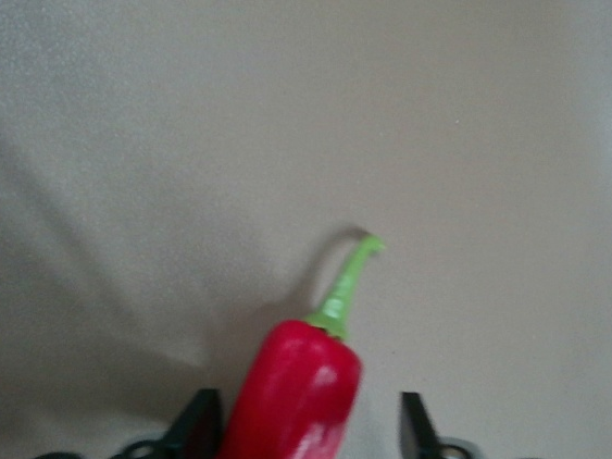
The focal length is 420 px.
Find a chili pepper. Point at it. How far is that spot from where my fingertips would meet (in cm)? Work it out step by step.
Where the fingertips would meet: pixel (309, 425), depth ≈ 16.4 cm
Chili pepper: pixel (285, 429), depth ≈ 12.9 cm
Forward = object depth − fingertip depth = 12.9 − 16.4 = -3.5 cm
Right of the fingertips ≈ -0.5 cm
Down from the fingertips ≈ -1.2 cm
Straight-line distance = √(forward² + right² + down²) = √((-3.5)² + (-0.5)² + (-1.2)²) = 3.7 cm
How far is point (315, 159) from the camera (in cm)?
16.6
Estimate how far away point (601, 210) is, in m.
0.260
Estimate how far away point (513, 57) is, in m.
0.213
